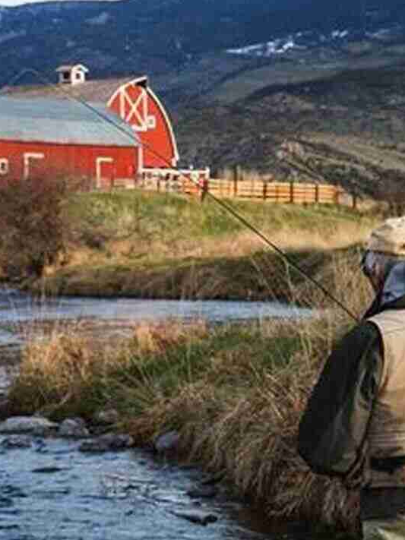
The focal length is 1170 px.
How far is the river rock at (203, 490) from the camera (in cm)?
1028.9
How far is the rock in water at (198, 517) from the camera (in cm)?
945.3
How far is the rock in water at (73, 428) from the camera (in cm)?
1302.3
